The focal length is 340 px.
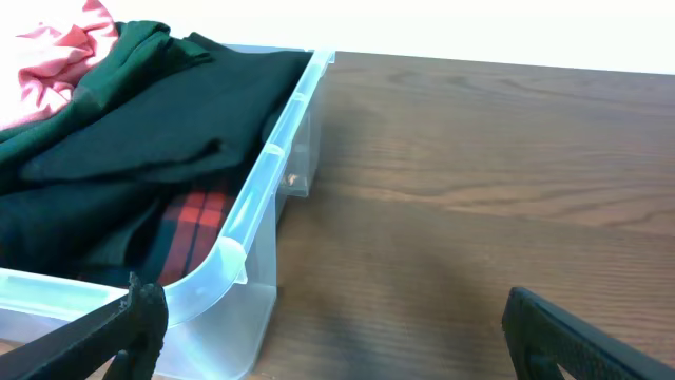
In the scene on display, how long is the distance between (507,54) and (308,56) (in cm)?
41.4

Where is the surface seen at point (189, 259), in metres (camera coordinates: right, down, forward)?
(-0.099, 0.048, 0.234)

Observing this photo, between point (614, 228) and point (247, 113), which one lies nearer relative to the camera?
point (247, 113)

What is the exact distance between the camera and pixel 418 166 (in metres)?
0.358

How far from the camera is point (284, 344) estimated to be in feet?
0.737

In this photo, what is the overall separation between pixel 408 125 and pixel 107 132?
12.15 inches

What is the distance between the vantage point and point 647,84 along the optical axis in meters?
0.494

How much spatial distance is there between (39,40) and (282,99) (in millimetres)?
164

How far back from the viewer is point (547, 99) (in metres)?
0.462

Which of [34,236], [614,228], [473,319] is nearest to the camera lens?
[34,236]

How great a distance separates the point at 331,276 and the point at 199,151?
132mm

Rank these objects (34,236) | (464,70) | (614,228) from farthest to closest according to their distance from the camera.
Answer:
1. (464,70)
2. (614,228)
3. (34,236)

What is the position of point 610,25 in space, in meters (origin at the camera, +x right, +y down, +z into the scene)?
(0.409, -0.241, 0.503)

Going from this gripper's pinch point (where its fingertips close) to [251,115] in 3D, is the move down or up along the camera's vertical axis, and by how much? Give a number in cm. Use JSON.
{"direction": "up", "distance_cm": 8.3}

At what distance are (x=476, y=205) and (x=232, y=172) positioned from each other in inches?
8.73

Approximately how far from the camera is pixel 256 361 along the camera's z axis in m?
0.216

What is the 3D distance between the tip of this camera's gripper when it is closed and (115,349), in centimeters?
5.2

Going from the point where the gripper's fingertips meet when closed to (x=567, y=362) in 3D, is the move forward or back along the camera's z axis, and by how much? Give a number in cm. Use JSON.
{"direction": "back", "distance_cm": 2.4}

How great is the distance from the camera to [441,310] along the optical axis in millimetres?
241

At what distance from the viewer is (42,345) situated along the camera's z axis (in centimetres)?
6.1

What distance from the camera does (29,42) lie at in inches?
8.77

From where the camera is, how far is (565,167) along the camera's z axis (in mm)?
357

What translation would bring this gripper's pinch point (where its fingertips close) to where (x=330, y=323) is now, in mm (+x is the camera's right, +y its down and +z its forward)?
(-2, 58, 140)

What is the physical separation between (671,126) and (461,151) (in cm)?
27.7

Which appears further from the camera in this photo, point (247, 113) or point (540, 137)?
point (540, 137)

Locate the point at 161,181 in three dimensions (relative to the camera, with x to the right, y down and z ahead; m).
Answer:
(-0.104, -0.005, 0.206)
